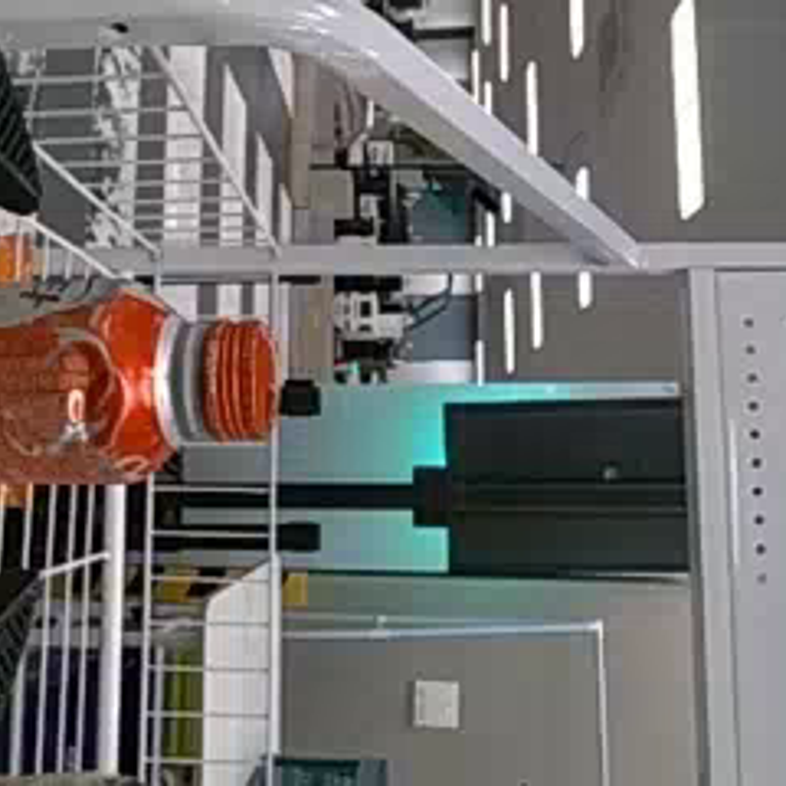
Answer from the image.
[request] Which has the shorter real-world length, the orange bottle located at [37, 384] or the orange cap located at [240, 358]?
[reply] The orange cap
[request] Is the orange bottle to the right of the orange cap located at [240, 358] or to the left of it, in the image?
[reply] Left
